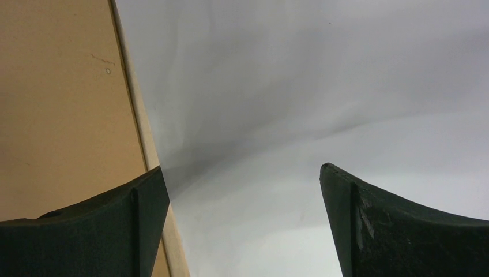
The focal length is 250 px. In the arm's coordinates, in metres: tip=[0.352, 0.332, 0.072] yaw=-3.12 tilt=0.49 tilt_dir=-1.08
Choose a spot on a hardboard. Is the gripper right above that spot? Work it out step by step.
Hardboard: pixel (72, 156)
Where the gripper would land: (264, 130)
Error right in the picture ~ -0.198 m
Error up in the picture ~ -0.045 m
Picture right, in the arm's axes = (cos(yaw), sin(yaw)) = (cos(-3.12), sin(-3.12)) = (-1.000, -0.022)
Picture up, in the arm's axes = (-sin(yaw), cos(yaw)) = (0.022, -1.000)
Move = error right * picture right + error up * picture up = -0.198 * (-1.000, -0.022) + (-0.045) * (0.022, -1.000) = (0.197, 0.049) m
New position = tip + move = (0.352, 0.332) + (0.197, 0.049) = (0.549, 0.381) m
Distance to move = sqrt(0.197**2 + 0.049**2) = 0.203 m
Lined up (within 0.02 m)? 0.203 >= 0.02, so no
